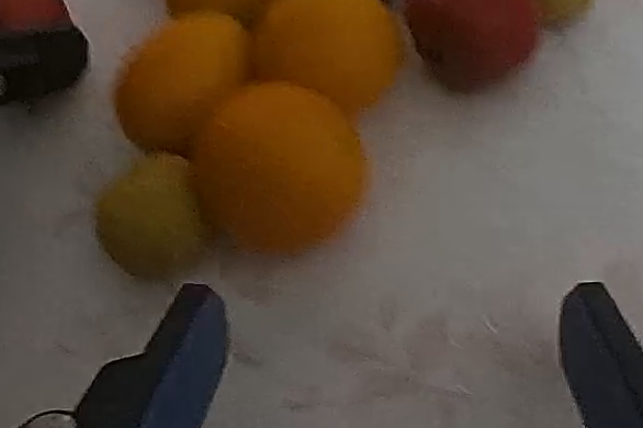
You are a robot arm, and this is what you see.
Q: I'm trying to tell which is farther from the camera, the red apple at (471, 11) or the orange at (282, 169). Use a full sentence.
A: Of the red apple at (471, 11) and the orange at (282, 169), the camera is farther from the red apple.
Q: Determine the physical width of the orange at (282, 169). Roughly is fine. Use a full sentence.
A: Measured across, the orange at (282, 169) comes to 0.03 m.
